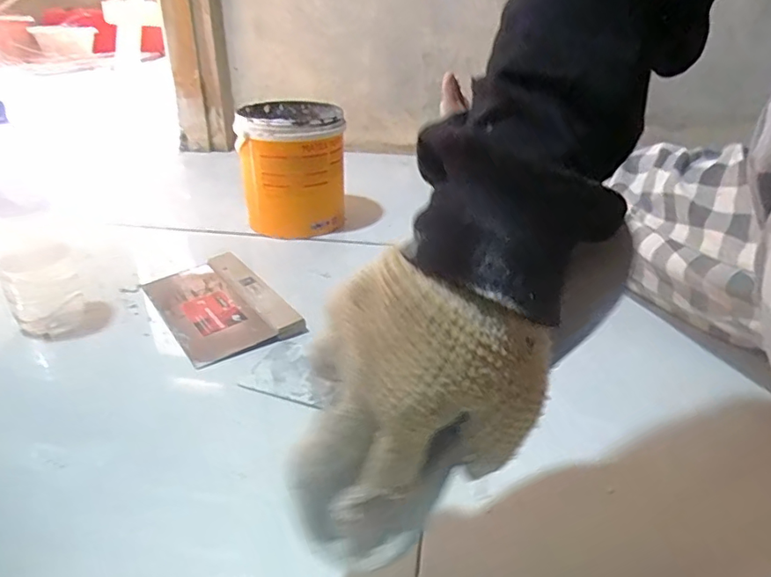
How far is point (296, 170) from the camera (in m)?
0.739
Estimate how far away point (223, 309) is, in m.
0.598
